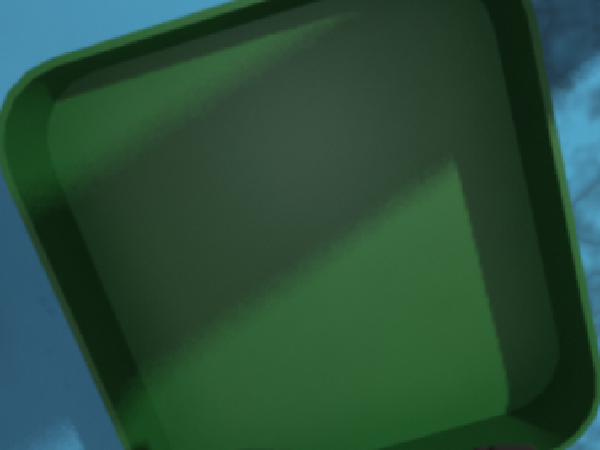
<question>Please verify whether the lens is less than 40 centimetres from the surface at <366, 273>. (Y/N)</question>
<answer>Y</answer>
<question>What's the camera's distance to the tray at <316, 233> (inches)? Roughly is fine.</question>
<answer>9</answer>
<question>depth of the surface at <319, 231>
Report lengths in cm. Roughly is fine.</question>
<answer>24</answer>
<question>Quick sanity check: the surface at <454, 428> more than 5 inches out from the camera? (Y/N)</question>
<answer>Y</answer>
